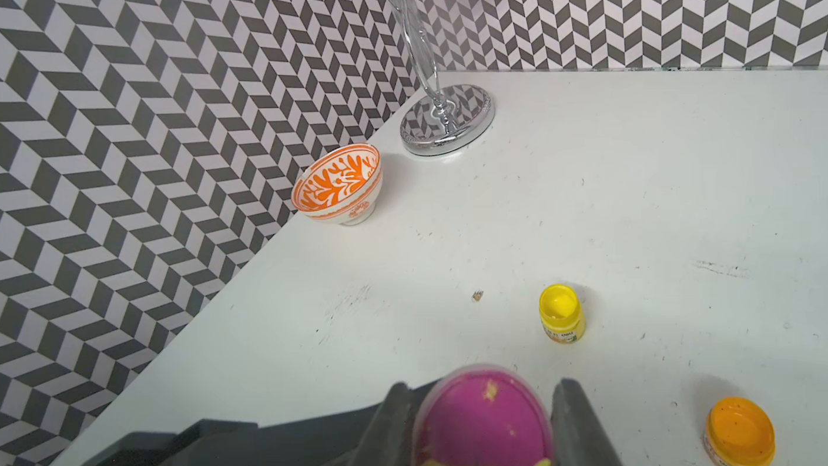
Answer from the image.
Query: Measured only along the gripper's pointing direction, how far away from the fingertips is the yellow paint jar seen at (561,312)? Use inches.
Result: 6.5
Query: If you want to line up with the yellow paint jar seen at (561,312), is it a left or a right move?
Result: right
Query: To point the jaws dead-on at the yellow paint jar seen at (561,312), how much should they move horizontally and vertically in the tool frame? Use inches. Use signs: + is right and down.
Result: [2.8, 5.2]
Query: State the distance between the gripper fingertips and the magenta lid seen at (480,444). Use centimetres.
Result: 1.2
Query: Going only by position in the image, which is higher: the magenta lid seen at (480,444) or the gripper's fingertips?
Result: the gripper's fingertips
